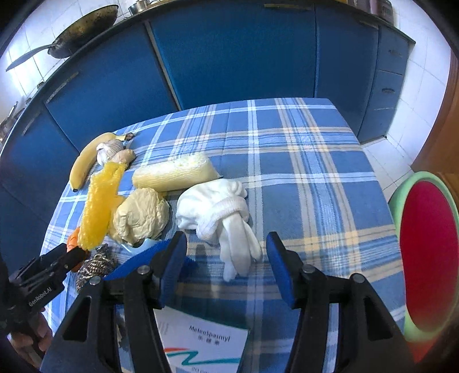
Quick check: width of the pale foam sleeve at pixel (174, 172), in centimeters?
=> 3.0 cm.
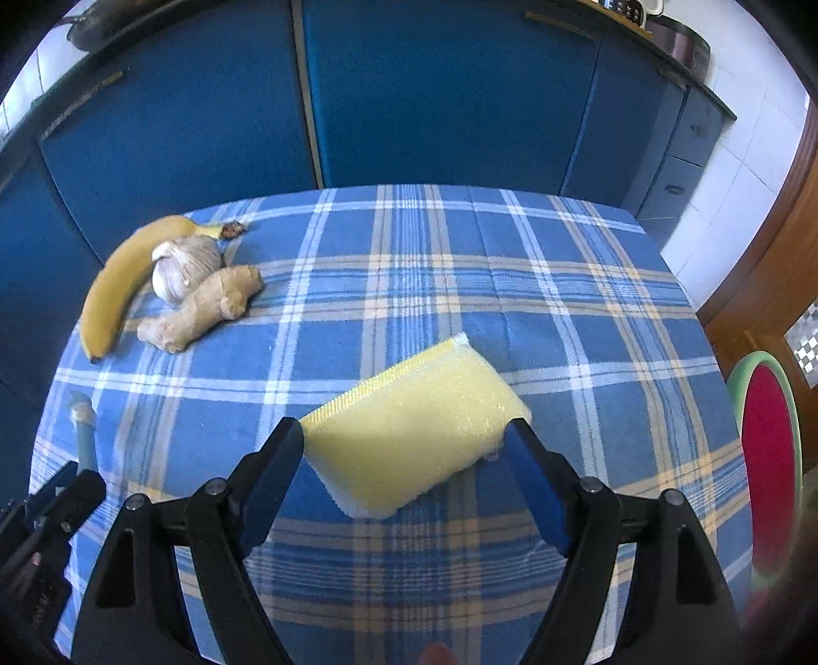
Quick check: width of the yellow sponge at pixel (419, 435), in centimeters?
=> 5.2 cm.
